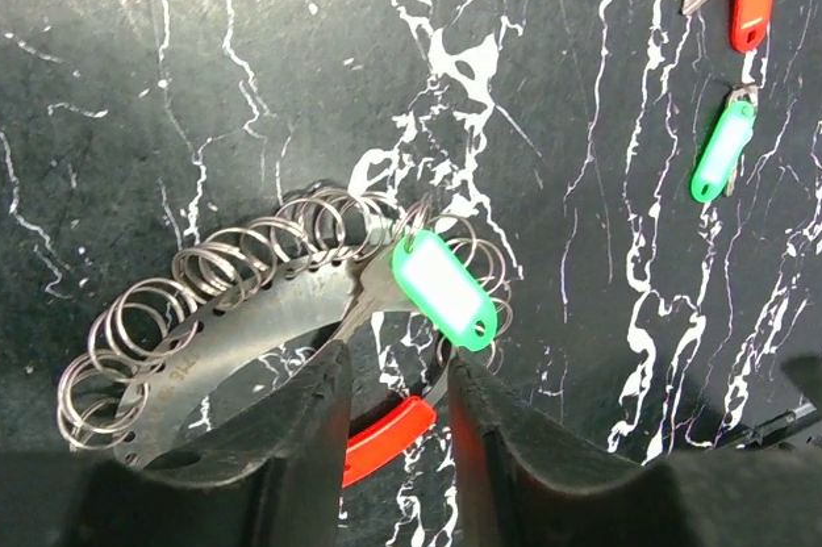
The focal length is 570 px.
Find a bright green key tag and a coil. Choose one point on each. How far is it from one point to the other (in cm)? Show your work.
Bright green key tag: at (434, 280), depth ≈ 18.5 cm
Coil: at (333, 225), depth ≈ 18.9 cm
Gap in the image plane ≈ 3.8 cm
Depth gap = 18.9 - 18.5 = 0.4 cm
Straight-line distance = sqrt(gap in the image plane^2 + depth gap^2) = sqrt(3.8^2 + 0.4^2) = 3.8 cm
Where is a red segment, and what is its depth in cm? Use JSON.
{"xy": [395, 431], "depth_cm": 22.0}
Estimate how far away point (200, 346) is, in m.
0.180
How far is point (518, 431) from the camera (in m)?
0.087
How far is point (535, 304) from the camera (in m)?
0.248
